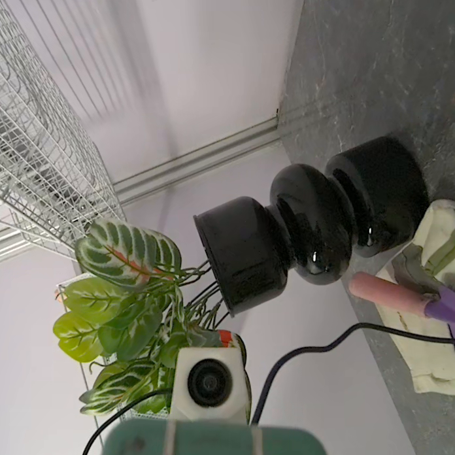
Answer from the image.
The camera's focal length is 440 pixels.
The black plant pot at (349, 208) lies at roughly 36.3 centimeters from the camera.
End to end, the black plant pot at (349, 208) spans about 18.2 centimeters.
